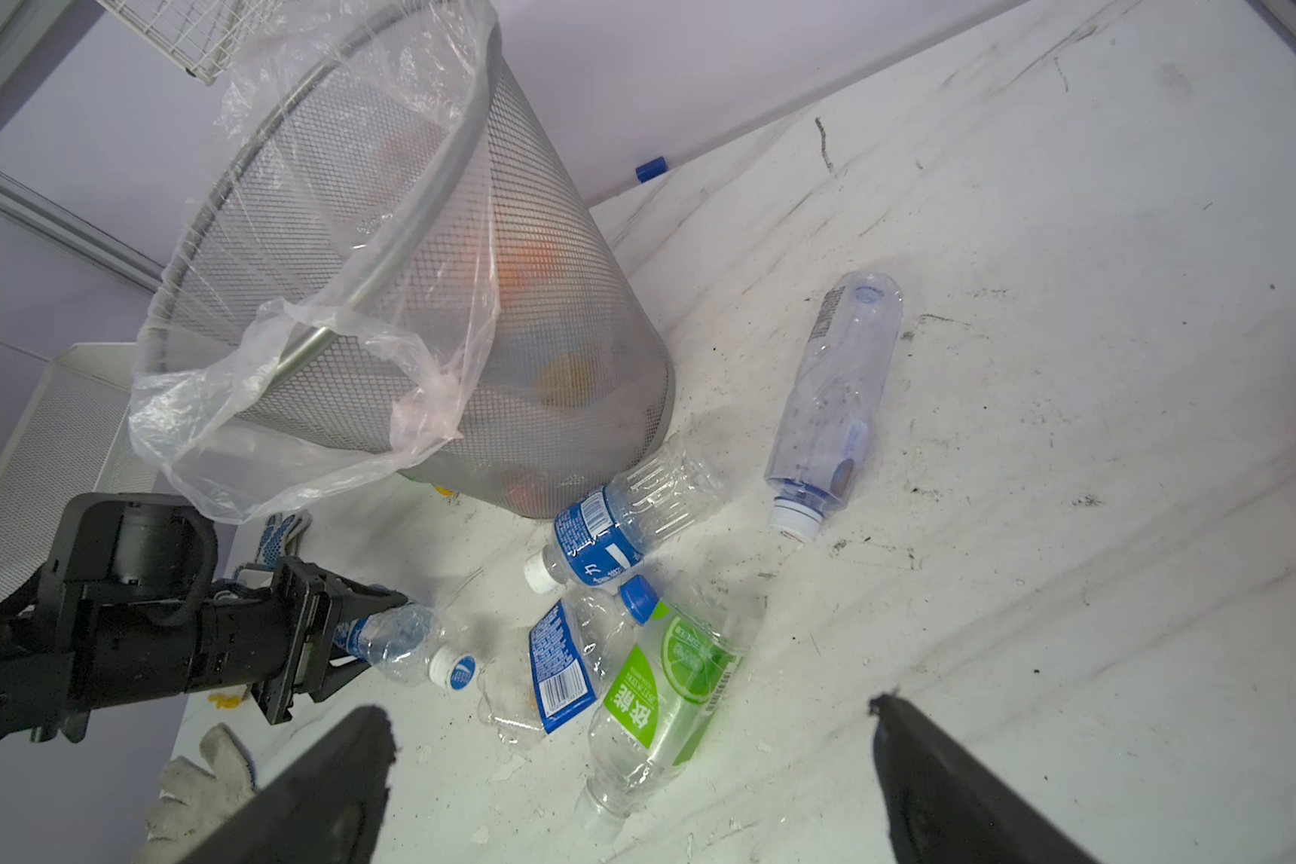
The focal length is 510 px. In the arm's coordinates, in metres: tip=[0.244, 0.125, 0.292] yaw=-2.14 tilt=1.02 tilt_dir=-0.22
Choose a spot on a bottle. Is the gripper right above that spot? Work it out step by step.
Bottle: pixel (826, 428)
Going straight down, the gripper lands at: (840, 712)
Offset right in the picture ≈ 0.027 m, ignoring height (the point only appears left of the landing spot because of the viewpoint)
Offset up in the picture ≈ 0.155 m
Picture right, in the arm's axes = (cos(yaw), sin(yaw)) = (cos(-2.14), sin(-2.14)) = (-0.539, -0.842)
Picture up, in the arm's axes = (-sin(yaw), cos(yaw)) = (0.842, -0.539)
Move = offset right × picture right + offset up × picture up = 0.027 × (-0.539, -0.842) + 0.155 × (0.842, -0.539) = (0.116, -0.106) m
Target = tip + move = (0.244, 0.125) + (0.116, -0.106) = (0.360, 0.019) m
Length of the move = √(0.116² + (-0.106)²) = 0.157 m
Lined up (within 0.02 m)? 0.157 ≥ 0.02, so no
